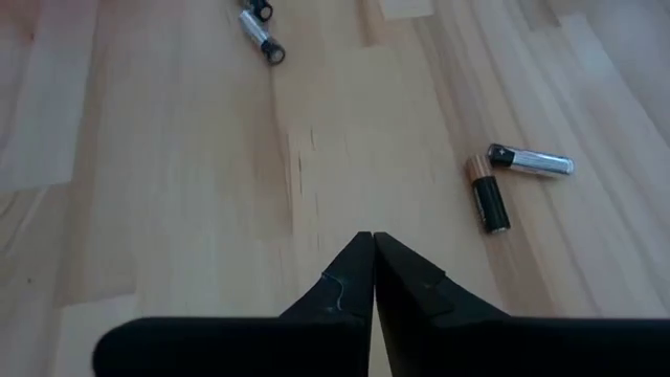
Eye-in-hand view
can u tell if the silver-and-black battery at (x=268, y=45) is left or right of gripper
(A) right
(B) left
B
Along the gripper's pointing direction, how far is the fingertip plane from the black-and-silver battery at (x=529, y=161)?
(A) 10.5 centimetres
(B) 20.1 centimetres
A
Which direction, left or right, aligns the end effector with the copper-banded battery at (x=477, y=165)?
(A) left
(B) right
B
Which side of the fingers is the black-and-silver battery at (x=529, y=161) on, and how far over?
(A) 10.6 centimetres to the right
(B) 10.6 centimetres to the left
A
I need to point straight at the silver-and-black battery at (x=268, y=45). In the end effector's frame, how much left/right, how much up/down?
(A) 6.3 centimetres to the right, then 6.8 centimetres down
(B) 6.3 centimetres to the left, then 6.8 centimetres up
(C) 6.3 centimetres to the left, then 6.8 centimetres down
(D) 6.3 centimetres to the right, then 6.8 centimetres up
B
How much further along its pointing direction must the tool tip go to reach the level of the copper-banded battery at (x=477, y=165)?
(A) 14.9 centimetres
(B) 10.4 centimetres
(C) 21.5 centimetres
B
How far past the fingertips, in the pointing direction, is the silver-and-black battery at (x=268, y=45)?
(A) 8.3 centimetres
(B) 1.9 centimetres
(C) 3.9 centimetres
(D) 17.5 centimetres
D
